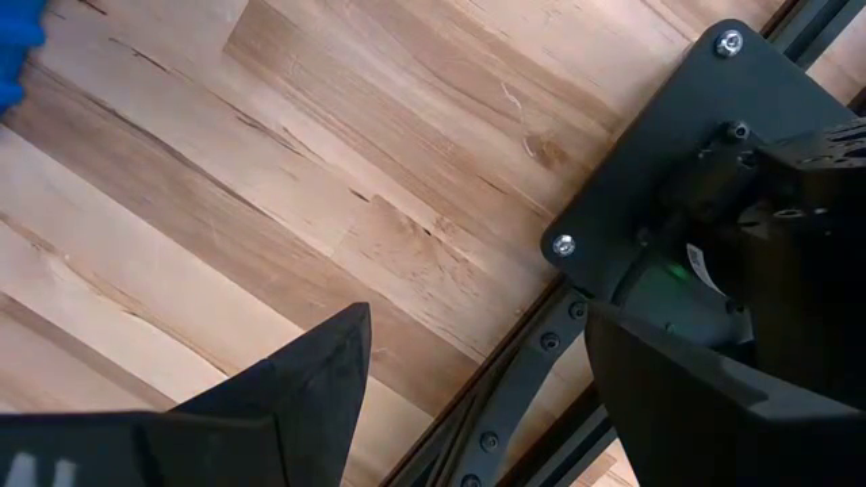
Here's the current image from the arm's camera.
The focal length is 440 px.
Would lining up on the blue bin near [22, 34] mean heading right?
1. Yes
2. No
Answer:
2
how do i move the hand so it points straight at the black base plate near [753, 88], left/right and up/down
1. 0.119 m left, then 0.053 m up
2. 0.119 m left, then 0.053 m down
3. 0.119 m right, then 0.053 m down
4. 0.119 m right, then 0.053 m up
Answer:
4
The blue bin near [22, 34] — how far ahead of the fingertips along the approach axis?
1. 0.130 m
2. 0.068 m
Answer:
1
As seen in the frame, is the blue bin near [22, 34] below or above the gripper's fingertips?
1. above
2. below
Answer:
1
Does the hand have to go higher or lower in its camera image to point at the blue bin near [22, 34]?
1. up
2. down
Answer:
1
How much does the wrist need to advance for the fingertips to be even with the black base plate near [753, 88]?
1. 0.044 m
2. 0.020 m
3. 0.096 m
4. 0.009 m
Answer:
3
